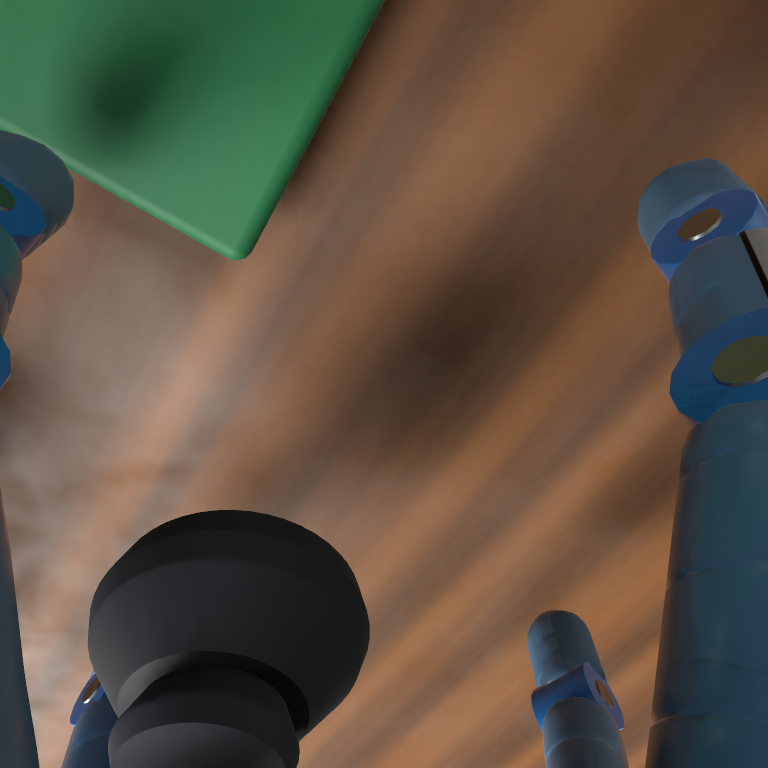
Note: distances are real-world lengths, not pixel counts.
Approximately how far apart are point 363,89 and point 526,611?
0.582 ft

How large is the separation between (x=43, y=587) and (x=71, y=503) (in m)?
0.040

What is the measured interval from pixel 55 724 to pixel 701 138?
29.7 cm

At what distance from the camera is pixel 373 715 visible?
23.4cm

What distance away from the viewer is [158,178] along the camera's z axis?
0.395 feet

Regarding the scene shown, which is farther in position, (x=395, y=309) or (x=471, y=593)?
(x=471, y=593)

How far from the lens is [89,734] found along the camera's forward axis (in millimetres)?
123

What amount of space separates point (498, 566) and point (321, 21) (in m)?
0.167

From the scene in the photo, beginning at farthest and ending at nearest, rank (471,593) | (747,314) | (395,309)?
(471,593), (395,309), (747,314)

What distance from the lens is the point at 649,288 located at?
154 millimetres

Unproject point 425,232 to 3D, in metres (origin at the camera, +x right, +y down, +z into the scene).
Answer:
(0.010, -0.038, 0.145)

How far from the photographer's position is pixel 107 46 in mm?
109

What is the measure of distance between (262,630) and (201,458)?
0.079m

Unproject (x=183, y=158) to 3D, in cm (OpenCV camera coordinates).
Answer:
(-4.1, -4.6, 11.9)

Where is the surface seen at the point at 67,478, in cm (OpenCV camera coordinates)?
(-9.6, 2.9, 17.6)

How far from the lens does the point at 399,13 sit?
124mm

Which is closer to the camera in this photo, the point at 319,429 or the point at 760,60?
the point at 760,60

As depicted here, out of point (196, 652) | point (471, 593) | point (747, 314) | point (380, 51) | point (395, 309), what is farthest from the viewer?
point (471, 593)

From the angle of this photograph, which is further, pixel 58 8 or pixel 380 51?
pixel 380 51

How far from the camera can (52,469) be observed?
0.174 metres

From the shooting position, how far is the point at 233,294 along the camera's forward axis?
15.1 centimetres

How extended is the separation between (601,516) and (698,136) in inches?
4.53

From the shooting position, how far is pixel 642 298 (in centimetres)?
15.5
